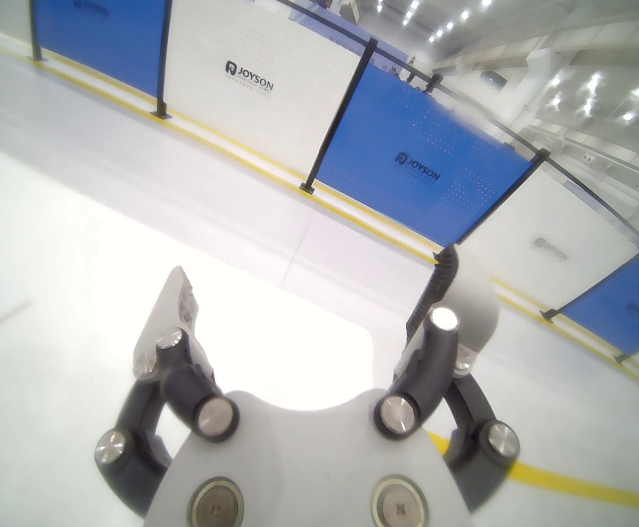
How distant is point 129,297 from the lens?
368 millimetres

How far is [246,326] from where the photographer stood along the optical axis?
413mm

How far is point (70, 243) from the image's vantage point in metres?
0.386

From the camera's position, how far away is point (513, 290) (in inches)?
93.64

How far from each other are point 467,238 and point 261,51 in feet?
7.529

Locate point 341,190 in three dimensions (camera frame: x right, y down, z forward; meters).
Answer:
(0.252, -0.576, 2.173)

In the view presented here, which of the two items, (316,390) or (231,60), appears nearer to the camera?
(316,390)

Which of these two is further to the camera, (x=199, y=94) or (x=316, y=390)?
(x=199, y=94)

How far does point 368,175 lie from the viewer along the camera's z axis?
2041 mm

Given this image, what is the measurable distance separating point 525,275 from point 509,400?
136.9 centimetres

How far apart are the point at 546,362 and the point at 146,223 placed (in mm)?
3086

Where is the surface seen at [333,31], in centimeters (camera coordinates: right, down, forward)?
(14.2, -151.4, 155.3)

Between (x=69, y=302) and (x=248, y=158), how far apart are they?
6.590 ft

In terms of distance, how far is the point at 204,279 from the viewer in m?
0.443

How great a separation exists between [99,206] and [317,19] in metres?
1.891

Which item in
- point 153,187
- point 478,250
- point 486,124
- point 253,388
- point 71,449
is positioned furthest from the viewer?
point 478,250

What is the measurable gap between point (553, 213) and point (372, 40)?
1964 millimetres

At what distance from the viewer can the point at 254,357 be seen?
38.2 centimetres

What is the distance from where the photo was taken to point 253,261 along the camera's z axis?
4.480 feet

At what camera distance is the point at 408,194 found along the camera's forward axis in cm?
205.5

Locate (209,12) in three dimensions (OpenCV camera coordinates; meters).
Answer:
(-0.737, -1.742, 1.601)

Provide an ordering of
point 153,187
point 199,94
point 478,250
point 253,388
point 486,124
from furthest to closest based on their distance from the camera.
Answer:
1. point 478,250
2. point 199,94
3. point 486,124
4. point 153,187
5. point 253,388

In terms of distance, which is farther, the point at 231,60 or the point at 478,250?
the point at 478,250
